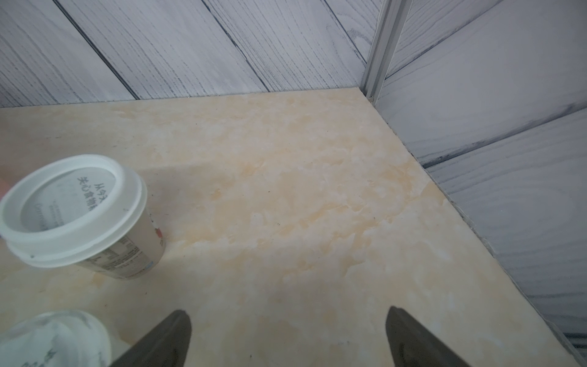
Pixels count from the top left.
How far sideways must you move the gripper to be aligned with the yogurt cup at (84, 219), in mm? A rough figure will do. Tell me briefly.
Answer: Looks like 118mm to the left.
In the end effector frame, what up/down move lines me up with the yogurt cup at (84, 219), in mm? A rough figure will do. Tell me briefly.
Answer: Looks like 24mm up.
